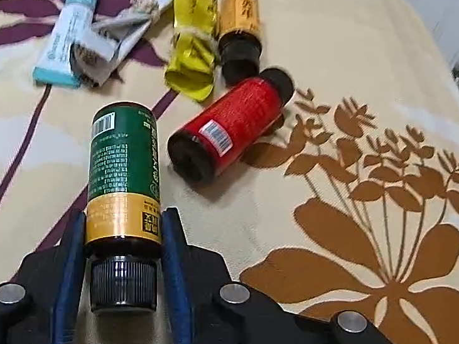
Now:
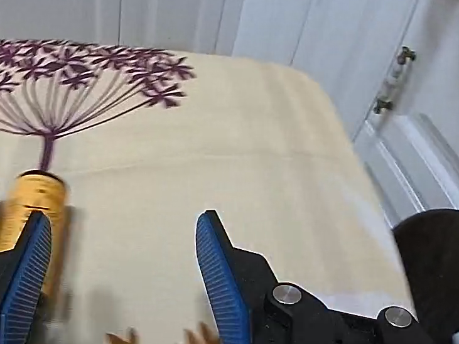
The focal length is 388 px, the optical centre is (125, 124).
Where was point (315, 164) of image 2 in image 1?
[413, 45]
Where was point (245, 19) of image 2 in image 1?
out of view
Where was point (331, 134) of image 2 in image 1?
[423, 35]
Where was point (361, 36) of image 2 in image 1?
[447, 13]
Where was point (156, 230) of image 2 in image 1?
[317, 44]
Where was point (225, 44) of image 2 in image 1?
hidden
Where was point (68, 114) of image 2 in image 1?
out of view
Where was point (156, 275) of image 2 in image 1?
[321, 66]
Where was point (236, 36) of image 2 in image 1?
hidden
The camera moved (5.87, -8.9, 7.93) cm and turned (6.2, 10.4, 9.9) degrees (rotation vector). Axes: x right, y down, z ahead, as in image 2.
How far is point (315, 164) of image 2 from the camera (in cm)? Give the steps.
Same point in image 1: (413, 45)
Lens distortion: too large to triangulate
Estimated depth ≈ 19.7 cm
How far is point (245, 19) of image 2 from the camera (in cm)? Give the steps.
Same point in image 1: out of view, so can't triangulate
Estimated depth ≈ 105.6 cm
